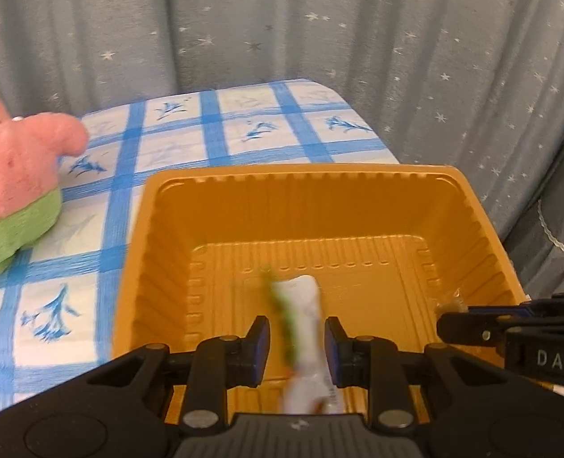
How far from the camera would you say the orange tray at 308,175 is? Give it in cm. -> 26.0 cm
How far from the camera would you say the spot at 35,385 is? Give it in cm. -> 19.4 cm
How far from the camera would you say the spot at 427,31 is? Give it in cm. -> 58.9 cm
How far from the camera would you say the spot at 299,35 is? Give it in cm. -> 52.9 cm
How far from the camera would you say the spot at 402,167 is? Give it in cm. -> 27.0 cm
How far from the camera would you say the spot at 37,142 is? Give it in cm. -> 25.0 cm
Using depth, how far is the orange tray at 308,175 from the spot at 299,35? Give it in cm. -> 40.8 cm
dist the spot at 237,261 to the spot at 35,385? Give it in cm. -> 21.1 cm
